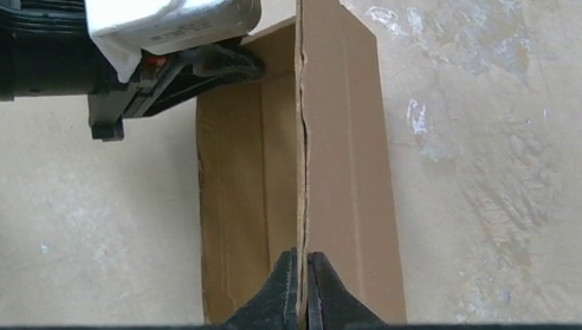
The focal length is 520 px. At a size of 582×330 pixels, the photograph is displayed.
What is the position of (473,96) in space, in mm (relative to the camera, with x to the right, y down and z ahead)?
(123, -46, 340)

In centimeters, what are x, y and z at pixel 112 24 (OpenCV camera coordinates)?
(-5.0, -4.0, 14.7)

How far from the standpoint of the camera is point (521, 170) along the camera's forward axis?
0.325 m

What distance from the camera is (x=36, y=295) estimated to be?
1.106 ft

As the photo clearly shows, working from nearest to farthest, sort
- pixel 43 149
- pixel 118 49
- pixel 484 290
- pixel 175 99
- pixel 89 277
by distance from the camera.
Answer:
pixel 118 49, pixel 175 99, pixel 484 290, pixel 89 277, pixel 43 149

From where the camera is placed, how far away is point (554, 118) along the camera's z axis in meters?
0.331

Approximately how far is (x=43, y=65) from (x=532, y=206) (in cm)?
28.3

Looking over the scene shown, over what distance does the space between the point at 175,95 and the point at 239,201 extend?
78 millimetres

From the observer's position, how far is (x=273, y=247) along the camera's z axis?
0.311m

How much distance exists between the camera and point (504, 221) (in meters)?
0.319

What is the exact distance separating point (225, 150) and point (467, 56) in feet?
0.580

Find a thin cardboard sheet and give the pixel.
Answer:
[338, 138]

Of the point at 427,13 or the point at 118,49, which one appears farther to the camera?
the point at 427,13

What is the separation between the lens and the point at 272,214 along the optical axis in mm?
313

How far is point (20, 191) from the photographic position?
1.163 ft

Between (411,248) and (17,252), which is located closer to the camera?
(411,248)

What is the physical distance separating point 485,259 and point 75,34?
258 mm

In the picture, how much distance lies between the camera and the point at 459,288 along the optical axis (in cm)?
31.2
